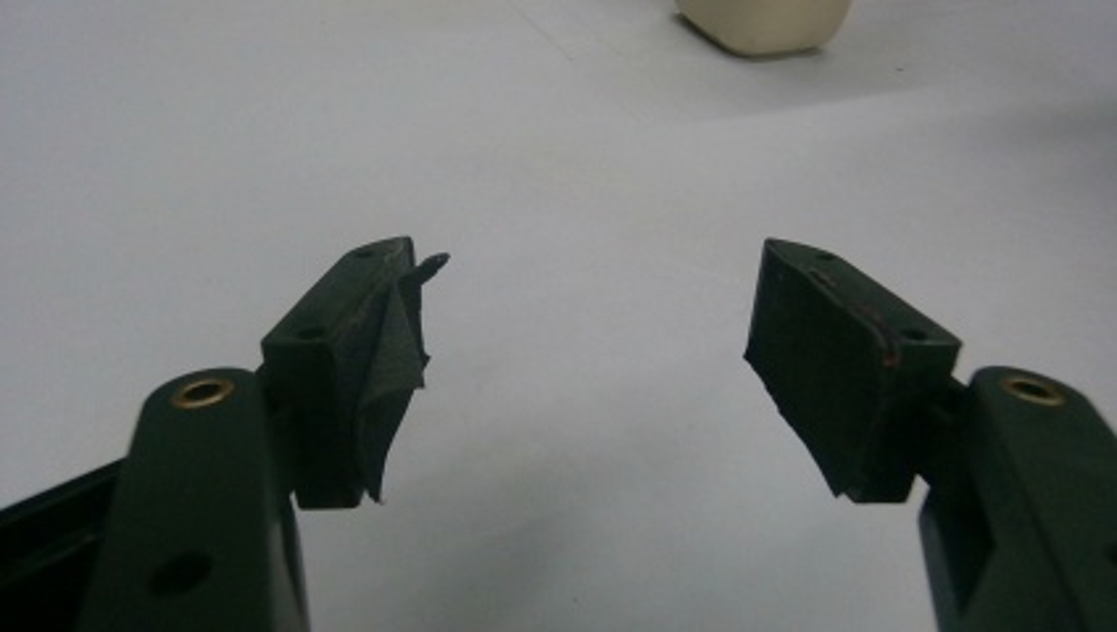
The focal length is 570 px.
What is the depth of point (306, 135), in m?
0.227
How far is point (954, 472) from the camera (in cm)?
7.2
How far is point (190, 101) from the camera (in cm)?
23.5
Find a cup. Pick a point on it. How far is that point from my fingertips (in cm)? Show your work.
Where the fingertips would meet: at (584, 291), depth ≈ 10.8 cm
Cup: at (767, 25), depth ≈ 30.2 cm
Forward = object depth - fingertip depth = 30.2 - 10.8 = 19.4 cm
Right of the fingertips ≈ 10.6 cm
Down from the fingertips ≈ -15.1 cm
Total distance = sqrt(forward^2 + right^2 + down^2) = sqrt(19.4^2 + 10.6^2 + (-15.1)^2) = 26.8 cm
